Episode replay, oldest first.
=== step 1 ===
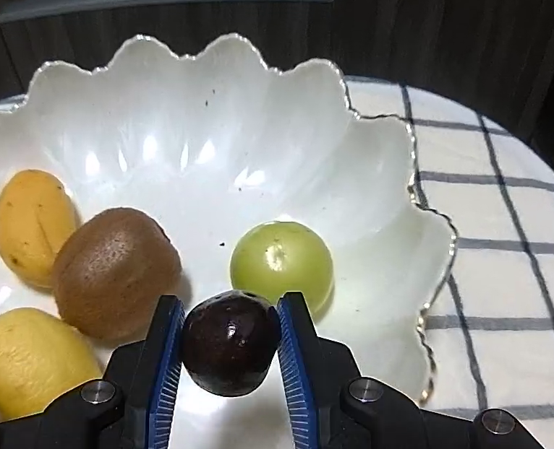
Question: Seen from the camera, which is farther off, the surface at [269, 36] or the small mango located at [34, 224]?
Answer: The surface at [269, 36], it's more distant.

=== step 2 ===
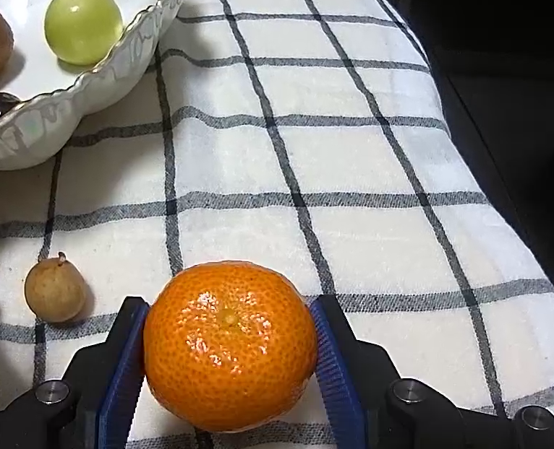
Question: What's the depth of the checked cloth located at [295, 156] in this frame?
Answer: Estimated at 8.7 inches.

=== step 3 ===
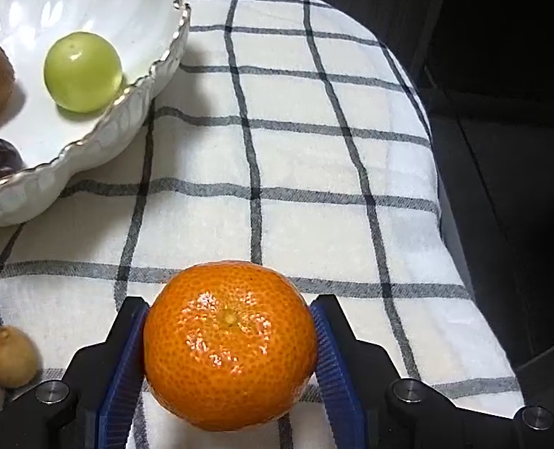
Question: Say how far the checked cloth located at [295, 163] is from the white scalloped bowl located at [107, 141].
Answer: Roughly 4.3 inches.

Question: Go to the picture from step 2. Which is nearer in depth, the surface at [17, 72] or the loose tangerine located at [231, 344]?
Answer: It's the loose tangerine located at [231, 344].

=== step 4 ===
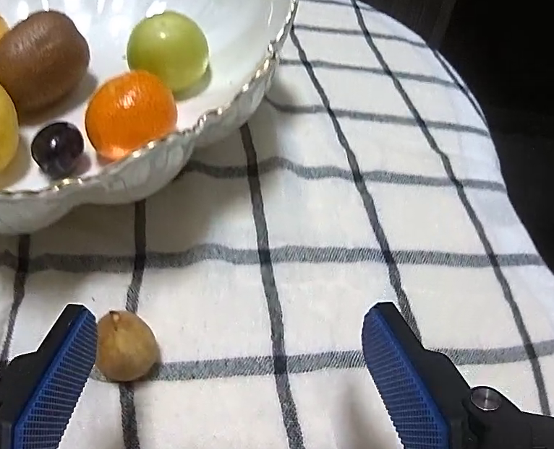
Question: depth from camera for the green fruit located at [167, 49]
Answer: Roughly 8.8 inches from the viewpoint.

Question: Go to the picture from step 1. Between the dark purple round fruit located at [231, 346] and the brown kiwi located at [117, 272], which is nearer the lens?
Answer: The dark purple round fruit, I think.

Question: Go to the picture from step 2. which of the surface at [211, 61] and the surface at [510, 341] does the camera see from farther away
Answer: The farther one is the surface at [211, 61].

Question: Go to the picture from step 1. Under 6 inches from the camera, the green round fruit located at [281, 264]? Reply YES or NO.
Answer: NO

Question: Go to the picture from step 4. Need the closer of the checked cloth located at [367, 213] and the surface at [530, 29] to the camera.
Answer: the checked cloth located at [367, 213]

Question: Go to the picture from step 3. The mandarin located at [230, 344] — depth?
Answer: The mandarin located at [230, 344] sits about 3.8 inches away.

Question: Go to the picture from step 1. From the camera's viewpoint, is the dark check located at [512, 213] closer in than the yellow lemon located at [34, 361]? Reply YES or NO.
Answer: NO

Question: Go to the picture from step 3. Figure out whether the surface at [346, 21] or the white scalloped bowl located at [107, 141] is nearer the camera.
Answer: I'd say the white scalloped bowl located at [107, 141].

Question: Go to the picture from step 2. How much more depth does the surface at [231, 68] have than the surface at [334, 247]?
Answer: Looks like 2.4 inches.

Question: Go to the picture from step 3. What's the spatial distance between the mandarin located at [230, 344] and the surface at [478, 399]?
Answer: Best guess: 5.8 inches.

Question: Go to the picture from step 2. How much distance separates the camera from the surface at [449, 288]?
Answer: It's roughly 7.3 inches from the lens.

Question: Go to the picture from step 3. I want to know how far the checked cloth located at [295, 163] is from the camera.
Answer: The depth is 9.9 inches.

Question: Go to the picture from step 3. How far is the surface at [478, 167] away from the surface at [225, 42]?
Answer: They're about 21.1 inches apart.

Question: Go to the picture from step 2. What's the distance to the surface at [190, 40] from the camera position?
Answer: The camera is 10.6 inches from the surface at [190, 40].

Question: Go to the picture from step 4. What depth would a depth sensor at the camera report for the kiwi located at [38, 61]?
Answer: Close to 8.0 inches.

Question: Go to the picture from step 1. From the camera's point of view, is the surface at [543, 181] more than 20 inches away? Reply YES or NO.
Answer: NO

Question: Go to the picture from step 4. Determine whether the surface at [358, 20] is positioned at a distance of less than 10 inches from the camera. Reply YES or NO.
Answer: NO

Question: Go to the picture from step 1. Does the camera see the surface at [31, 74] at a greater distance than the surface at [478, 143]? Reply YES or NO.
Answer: YES

